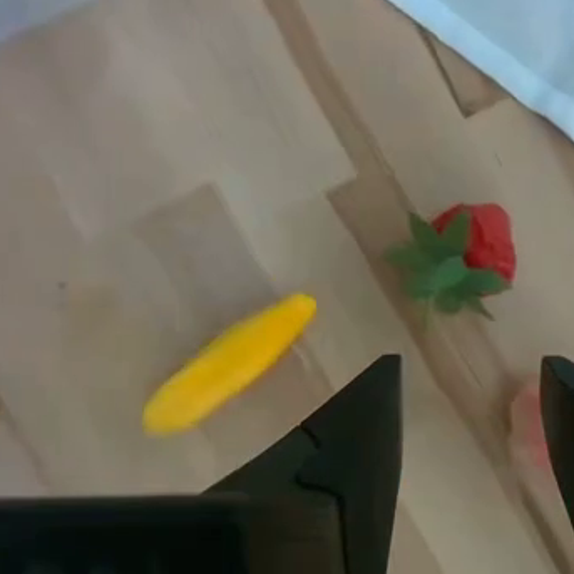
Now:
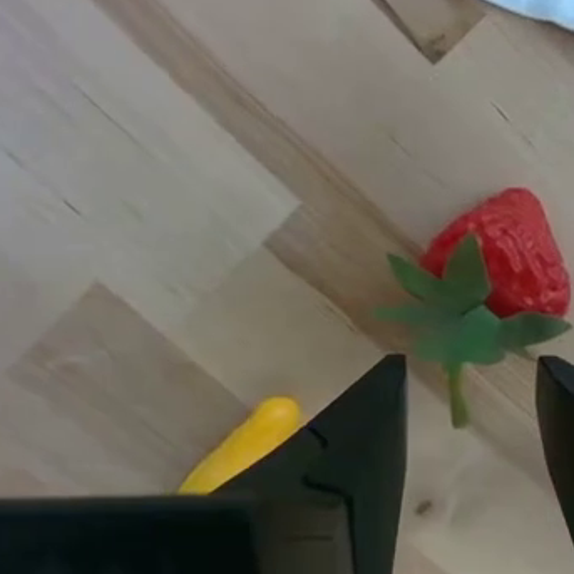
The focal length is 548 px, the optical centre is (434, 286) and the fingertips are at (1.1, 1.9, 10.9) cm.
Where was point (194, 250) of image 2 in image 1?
[281, 183]
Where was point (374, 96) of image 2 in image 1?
[423, 125]
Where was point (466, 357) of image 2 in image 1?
[437, 291]
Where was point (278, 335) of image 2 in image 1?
[316, 255]
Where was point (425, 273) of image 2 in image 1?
[431, 229]
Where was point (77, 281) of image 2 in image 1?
[200, 177]
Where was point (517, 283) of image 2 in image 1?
[486, 249]
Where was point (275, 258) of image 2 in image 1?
[330, 204]
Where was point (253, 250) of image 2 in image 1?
[318, 195]
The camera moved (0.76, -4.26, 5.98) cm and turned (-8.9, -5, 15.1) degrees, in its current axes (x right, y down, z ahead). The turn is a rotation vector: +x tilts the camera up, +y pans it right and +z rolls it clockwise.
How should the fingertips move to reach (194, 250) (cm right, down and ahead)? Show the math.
Same point in image 1: (281, 183)
Lens distortion: small
Without the rotation = (281, 183) rotated by (8.9, 5, -15.1) degrees = (294, 135)
Disparity in y = 135 - 250 = -115 px
Pixels from centre = 135 - 286 = -151 px
Depth = (focal length * move down - pixels from centre * move ahead) / disparity = (548 * (-4.26) - (-151) * 5.98) / (-115) = (-2334.48 - (-902.98)) / (-115) = -1431.5 / (-115) = 12.4 cm
Right of the camera = (x - centre x) * depth / focal length = (194 - 434) * 12.4 / 548 = -5.4 cm
Down from the camera = (y - centre y) * depth / focal length = (250 - 286) * 12.4 / 548 = -0.8 cm
Offset = (right, down, depth) - fingertips = (-5.4, -0.8, 12.4) - (1.1, 1.9, 10.9) = (-6.5, -2.7, 1.5) cm
Would closing now pinch that exact spot? no
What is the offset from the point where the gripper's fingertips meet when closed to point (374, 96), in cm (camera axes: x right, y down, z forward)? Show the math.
Same point in image 1: (423, 125)
Lens distortion: small
Without the rotation = (423, 125) rotated by (8.9, 5, -15.1) degrees = (415, 31)
Disparity in y = 31 - 96 = -65 px
Pixels from centre = 31 - 286 = -255 px
Depth = (focal length * move down - pixels from centre * move ahead) / disparity = (548 * (-4.26) - (-255) * 5.98) / (-65) = (-2334.48 - (-1524.9)) / (-65) = -809.58 / (-65) = 12.5 cm
Right of the camera = (x - centre x) * depth / focal length = (374 - 434) * 12.5 / 548 = -1.4 cm
Down from the camera = (y - centre y) * depth / focal length = (96 - 286) * 12.5 / 548 = -4.3 cm
Offset = (right, down, depth) - fingertips = (-1.4, -4.3, 12.5) - (1.1, 1.9, 10.9) = (-2.5, -6.2, 1.6) cm
Would closing now pinch that exact spot? no
